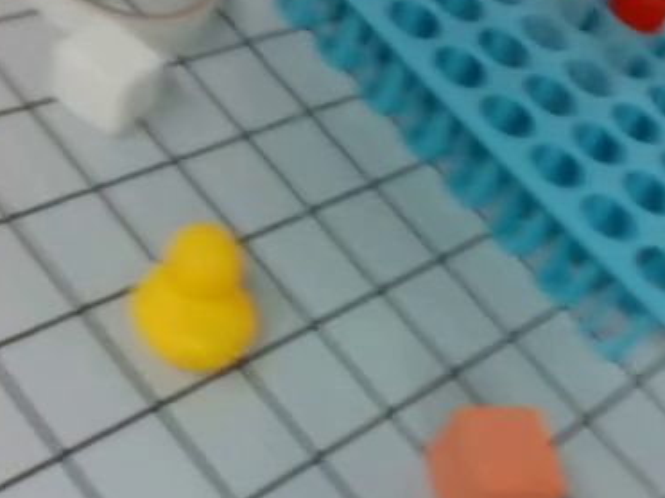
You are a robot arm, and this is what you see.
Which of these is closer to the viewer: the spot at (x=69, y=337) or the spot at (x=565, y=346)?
The spot at (x=69, y=337)
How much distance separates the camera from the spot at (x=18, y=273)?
Approximately 0.400 meters
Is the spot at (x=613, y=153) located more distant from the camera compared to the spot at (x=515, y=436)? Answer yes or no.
Yes
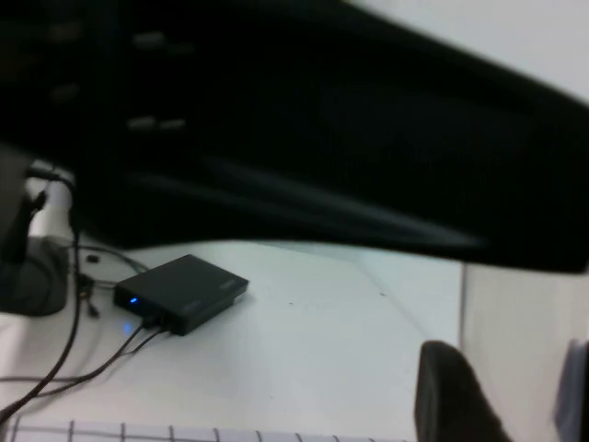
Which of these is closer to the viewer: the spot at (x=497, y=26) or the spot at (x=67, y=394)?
The spot at (x=67, y=394)
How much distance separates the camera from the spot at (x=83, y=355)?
Approximately 0.414 meters
